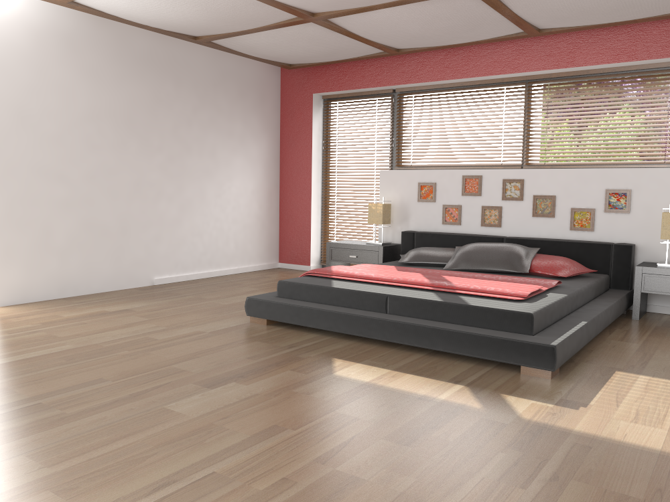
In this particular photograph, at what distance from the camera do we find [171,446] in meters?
2.21

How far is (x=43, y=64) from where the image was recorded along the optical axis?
15.9 feet

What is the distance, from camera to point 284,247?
24.2ft

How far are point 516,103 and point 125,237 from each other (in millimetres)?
3969

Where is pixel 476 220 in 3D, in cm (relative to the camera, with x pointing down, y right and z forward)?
(-30, 139, 581)

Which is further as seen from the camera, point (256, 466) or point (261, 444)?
point (261, 444)

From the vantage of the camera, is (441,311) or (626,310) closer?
(441,311)

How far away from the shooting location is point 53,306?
15.6ft

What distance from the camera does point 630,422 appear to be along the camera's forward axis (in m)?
2.53

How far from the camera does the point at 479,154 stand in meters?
6.04

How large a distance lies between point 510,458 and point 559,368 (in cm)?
130

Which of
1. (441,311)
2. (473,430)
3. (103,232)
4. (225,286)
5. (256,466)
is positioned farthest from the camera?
(225,286)

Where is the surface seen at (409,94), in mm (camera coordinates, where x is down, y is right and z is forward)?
(-1695, 802, 6431)

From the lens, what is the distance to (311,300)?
414 centimetres

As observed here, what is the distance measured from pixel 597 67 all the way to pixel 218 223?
4067 millimetres

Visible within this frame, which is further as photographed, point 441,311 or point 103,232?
point 103,232

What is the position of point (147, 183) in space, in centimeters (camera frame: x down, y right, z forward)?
(-66, -182, 575)

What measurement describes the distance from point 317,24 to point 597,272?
10.4 feet

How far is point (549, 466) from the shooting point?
2.10 meters

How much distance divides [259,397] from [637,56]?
14.2 feet

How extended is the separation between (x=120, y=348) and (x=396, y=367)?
64.7 inches

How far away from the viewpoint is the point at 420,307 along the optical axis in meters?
3.65

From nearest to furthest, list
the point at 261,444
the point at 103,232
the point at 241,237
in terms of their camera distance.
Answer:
the point at 261,444 → the point at 103,232 → the point at 241,237
